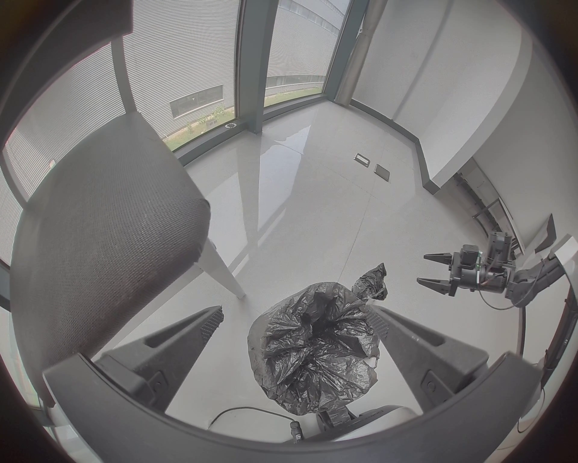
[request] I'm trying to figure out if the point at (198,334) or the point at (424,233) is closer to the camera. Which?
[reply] the point at (198,334)
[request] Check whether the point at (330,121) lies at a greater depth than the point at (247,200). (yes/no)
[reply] yes
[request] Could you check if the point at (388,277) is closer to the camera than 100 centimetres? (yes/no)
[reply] yes
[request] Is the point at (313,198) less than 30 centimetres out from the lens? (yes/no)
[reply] no
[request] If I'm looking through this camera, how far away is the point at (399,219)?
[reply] approx. 77.2 centimetres
